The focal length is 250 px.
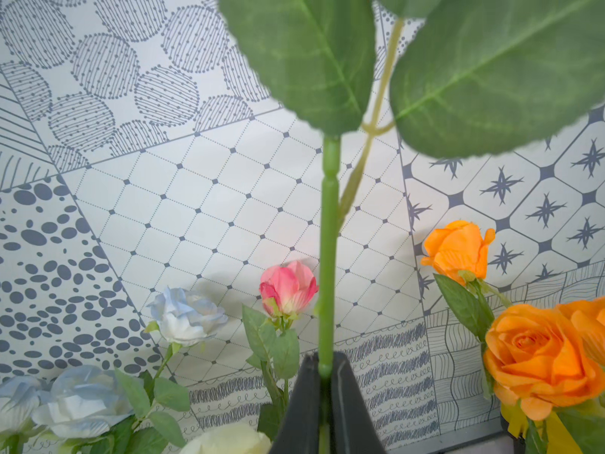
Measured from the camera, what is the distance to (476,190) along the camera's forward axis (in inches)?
13.42

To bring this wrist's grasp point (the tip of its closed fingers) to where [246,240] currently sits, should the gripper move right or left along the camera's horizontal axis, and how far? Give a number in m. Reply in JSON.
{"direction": "left", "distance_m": 0.083}

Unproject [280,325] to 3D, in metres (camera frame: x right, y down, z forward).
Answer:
(-0.023, 0.104, 0.294)

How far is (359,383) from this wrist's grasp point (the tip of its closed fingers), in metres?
0.412

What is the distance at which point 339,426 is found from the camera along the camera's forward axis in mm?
63

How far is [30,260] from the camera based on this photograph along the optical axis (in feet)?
1.191

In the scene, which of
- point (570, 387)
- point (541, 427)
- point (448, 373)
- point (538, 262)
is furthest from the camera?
point (448, 373)

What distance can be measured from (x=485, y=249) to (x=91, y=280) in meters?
0.495

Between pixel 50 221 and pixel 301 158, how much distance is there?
326mm

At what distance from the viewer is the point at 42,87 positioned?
11.81 inches

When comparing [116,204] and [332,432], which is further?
[116,204]

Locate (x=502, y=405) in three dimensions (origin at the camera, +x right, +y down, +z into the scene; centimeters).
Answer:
(29.7, 24.6, 35.6)

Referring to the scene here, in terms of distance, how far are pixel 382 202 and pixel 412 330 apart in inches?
8.43

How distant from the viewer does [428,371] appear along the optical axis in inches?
17.22

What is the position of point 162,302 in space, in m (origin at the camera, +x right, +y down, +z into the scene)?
(-0.148, 0.074, 0.284)

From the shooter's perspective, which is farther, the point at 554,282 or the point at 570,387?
the point at 554,282

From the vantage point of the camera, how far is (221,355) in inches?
16.43

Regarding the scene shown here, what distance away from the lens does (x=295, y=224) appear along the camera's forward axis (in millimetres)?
352

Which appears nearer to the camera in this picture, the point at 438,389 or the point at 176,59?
the point at 176,59

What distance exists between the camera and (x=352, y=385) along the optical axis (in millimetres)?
77

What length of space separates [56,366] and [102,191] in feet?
0.911

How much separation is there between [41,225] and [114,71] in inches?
8.15

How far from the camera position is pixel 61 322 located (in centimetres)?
39.3

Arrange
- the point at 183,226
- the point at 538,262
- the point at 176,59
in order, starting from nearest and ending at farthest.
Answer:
1. the point at 176,59
2. the point at 183,226
3. the point at 538,262

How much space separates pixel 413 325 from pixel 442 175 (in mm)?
230

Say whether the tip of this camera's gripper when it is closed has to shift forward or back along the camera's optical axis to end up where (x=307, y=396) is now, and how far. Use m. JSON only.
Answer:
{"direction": "back", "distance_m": 0.023}

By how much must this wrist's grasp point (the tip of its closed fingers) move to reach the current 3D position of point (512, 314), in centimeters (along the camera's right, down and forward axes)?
(16.4, 1.8, 10.0)
